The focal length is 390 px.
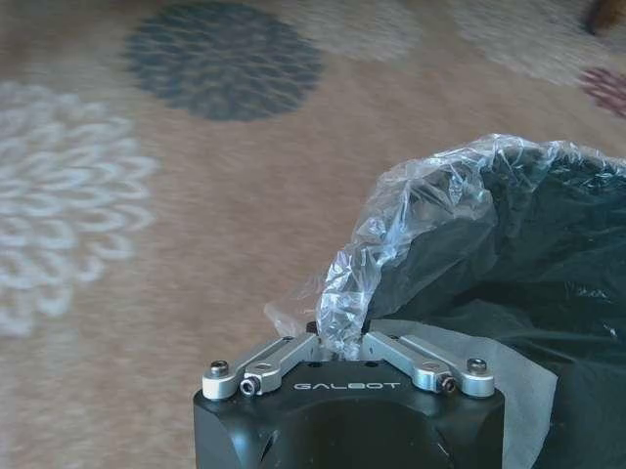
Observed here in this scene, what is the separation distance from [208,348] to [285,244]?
0.17 metres

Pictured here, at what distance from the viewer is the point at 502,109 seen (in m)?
0.80

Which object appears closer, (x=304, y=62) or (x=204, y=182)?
(x=204, y=182)

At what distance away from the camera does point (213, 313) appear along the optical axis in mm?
479

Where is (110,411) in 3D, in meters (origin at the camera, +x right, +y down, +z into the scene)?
(-0.217, 0.183, 0.405)

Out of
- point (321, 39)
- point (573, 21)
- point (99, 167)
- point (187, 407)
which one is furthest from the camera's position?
point (573, 21)

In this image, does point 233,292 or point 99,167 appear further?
point 99,167

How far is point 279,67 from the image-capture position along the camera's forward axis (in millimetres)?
749

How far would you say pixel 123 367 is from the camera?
0.43m

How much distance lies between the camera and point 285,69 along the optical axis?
748 mm

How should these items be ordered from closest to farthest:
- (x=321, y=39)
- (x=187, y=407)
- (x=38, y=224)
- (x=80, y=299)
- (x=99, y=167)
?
(x=187, y=407), (x=80, y=299), (x=38, y=224), (x=99, y=167), (x=321, y=39)

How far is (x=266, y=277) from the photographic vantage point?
0.52m

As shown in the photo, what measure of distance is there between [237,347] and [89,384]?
6.34 inches

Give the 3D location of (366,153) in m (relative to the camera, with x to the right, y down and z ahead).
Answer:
(0.090, -0.148, 0.668)

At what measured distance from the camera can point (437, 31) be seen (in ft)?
3.02

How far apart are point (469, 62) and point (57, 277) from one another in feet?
2.98

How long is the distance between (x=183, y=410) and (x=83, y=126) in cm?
45.6

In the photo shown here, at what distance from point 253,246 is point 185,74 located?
376 mm

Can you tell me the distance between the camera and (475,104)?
799 millimetres

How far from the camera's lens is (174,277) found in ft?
1.62

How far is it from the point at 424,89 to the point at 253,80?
348 millimetres

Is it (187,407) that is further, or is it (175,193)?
(175,193)

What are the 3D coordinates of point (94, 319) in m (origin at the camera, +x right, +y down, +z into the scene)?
(-0.259, 0.094, 0.451)
